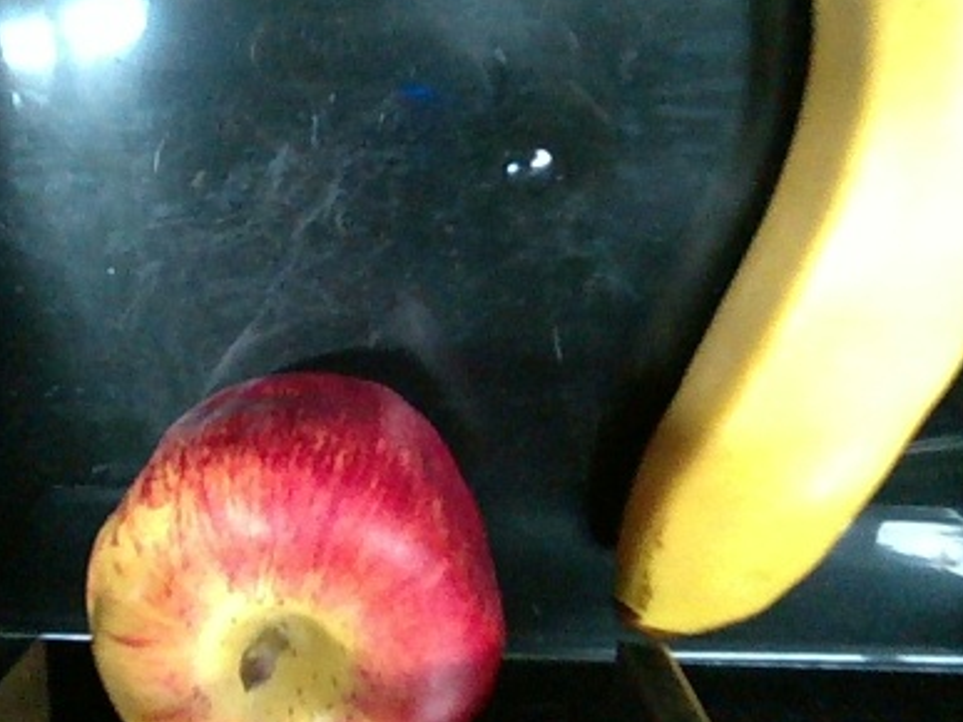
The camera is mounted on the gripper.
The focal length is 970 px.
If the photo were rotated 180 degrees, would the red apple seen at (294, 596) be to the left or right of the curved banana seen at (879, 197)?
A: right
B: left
A

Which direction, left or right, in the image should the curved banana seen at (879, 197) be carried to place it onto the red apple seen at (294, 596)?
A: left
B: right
A

